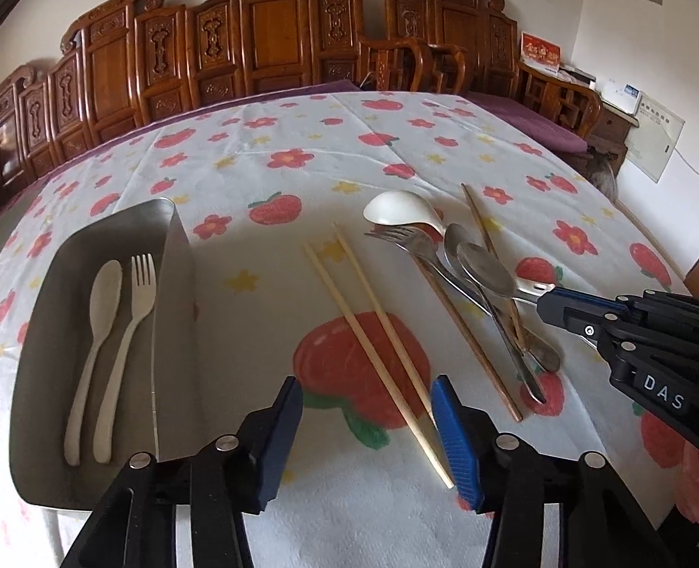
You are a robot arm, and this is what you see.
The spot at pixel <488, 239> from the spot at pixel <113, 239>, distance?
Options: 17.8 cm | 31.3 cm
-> 31.3 cm
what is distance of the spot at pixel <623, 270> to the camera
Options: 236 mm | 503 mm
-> 236 mm
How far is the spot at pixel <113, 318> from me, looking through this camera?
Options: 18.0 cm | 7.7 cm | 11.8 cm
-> 18.0 cm
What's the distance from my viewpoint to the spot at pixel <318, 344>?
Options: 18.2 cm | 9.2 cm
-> 18.2 cm
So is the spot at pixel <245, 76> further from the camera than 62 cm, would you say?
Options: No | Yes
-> Yes
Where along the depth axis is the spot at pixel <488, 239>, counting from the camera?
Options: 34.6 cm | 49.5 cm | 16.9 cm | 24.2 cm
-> 24.2 cm
